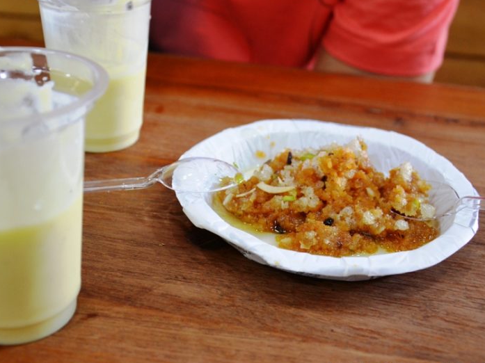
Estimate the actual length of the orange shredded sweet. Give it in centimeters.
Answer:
It comes to about 10.2 centimetres.
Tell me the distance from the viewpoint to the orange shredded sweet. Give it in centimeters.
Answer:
Its depth is about 39.9 centimetres.
